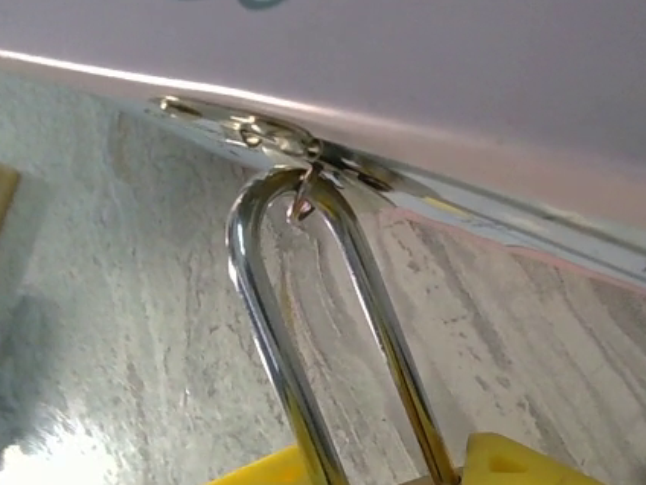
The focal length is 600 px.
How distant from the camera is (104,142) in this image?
0.211m

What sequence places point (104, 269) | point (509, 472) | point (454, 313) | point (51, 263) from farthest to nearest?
point (51, 263) → point (104, 269) → point (454, 313) → point (509, 472)

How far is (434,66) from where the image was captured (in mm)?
41

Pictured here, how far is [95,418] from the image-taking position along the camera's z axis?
0.177m

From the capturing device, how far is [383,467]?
0.382ft

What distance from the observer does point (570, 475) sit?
2.90 inches

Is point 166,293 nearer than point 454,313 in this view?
No

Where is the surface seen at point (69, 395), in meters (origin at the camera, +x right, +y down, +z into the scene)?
(-0.076, 0.046, 0.187)

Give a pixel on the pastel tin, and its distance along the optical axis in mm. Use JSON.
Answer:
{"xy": [505, 19], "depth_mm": 38}

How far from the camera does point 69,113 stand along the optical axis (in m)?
0.231

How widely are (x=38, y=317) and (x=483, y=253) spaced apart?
0.525 feet

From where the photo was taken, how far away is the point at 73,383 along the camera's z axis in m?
0.188

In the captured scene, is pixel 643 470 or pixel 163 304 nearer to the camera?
pixel 643 470

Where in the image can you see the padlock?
[294,398]

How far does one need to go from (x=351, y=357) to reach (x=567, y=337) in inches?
1.82

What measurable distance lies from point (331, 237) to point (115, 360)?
81 mm

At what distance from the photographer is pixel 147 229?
0.602 feet

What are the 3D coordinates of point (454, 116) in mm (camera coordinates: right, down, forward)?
(9, -8, 39)
